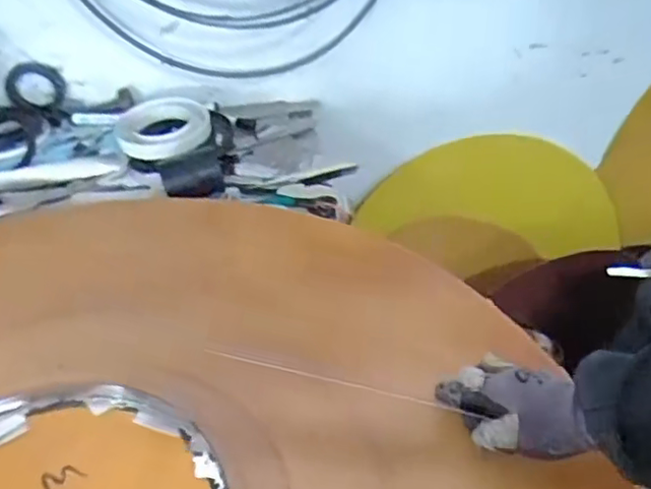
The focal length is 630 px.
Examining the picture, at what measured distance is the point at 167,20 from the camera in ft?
3.117

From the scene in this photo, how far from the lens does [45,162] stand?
91.2 cm

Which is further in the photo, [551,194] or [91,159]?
[551,194]

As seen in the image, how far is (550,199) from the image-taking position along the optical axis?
1426 mm

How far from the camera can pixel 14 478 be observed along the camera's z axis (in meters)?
0.523

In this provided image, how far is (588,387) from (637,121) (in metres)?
1.061

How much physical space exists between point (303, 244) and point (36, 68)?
1.804 feet

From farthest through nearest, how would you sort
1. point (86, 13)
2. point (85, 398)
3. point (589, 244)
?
point (589, 244) → point (86, 13) → point (85, 398)

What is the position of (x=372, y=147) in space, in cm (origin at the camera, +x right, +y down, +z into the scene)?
(10.4, -21.2, 139.5)

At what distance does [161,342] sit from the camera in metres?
0.634

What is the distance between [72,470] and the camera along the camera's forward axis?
529 mm

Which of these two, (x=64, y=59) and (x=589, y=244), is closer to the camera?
(x=64, y=59)

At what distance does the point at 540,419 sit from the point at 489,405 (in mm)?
44

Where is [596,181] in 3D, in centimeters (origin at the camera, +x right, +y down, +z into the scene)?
(62.3, -14.5, 141.7)

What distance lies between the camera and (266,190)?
884 mm

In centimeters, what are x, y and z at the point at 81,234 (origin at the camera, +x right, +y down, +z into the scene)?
(-27.2, -1.1, 72.9)

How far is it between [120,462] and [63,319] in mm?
194

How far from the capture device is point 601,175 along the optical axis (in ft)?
4.595

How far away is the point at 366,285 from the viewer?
686 mm

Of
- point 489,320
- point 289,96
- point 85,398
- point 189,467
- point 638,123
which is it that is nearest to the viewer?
point 189,467

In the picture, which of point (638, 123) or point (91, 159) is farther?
point (638, 123)

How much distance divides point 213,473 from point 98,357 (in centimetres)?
18.7

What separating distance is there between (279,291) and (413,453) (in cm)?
22.8
